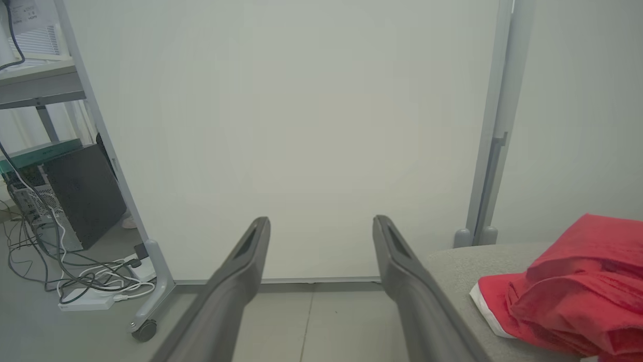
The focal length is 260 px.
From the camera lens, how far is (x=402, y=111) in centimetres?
61.9

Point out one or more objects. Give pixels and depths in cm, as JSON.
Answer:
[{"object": "dark computer case", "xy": [81, 201], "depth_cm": 127.0}]

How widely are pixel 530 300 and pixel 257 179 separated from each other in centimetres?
60.7

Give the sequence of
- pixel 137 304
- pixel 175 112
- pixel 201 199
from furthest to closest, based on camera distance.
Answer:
pixel 137 304, pixel 201 199, pixel 175 112

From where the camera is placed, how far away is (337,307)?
30.36 inches

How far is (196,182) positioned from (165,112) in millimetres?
192

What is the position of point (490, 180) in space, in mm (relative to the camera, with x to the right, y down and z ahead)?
(441, -1, 665)

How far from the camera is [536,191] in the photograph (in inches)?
26.18

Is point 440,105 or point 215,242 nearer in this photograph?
point 440,105

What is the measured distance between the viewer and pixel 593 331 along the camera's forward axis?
0.559 feet

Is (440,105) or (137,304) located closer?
(440,105)

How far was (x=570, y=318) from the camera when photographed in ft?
0.609

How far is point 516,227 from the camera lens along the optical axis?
705 mm

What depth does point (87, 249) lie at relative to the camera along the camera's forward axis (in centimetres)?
123.2

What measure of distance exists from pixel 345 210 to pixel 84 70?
2.448ft

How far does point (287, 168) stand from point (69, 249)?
52.24 inches

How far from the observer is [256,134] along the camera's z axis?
652 mm

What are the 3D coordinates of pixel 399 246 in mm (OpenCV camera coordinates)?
(28, 24, 90)
